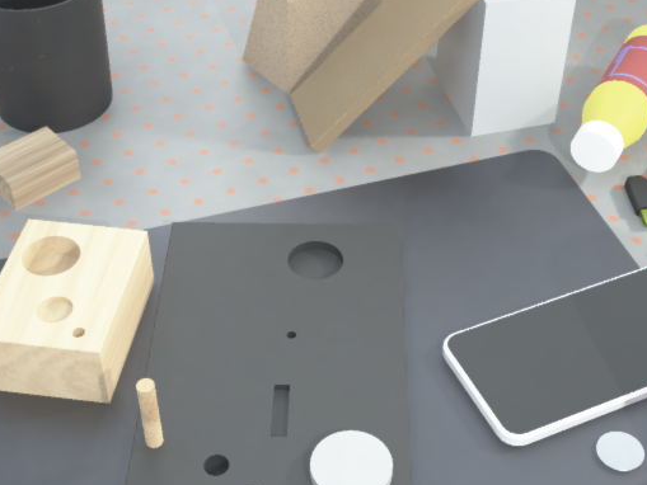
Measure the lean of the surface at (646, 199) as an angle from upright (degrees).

~88 deg.

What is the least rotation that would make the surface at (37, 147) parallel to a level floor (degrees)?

~0 deg.

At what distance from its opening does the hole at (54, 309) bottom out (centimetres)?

~0.5 centimetres.

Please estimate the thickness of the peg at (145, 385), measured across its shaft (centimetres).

~0.8 centimetres.

